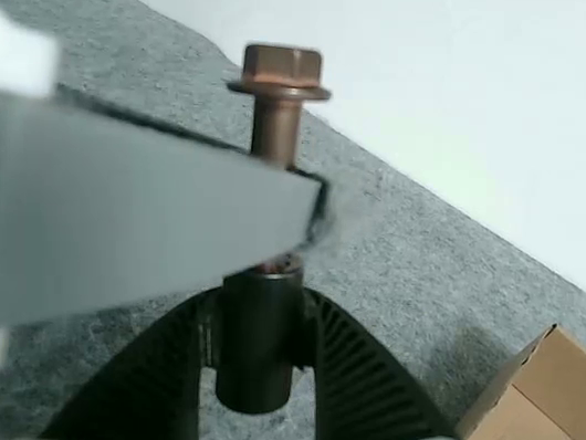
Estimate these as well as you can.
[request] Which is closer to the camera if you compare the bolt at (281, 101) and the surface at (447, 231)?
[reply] Weighing the bolt at (281, 101) against the surface at (447, 231) for camera distance, the nearer is the bolt at (281, 101).
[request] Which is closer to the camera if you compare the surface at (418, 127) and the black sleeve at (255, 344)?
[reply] Weighing the surface at (418, 127) against the black sleeve at (255, 344) for camera distance, the nearer is the black sleeve at (255, 344).
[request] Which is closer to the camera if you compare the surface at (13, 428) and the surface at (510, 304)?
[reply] Weighing the surface at (13, 428) against the surface at (510, 304) for camera distance, the nearer is the surface at (13, 428).
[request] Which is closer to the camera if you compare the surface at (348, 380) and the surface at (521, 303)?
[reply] Weighing the surface at (348, 380) against the surface at (521, 303) for camera distance, the nearer is the surface at (348, 380).
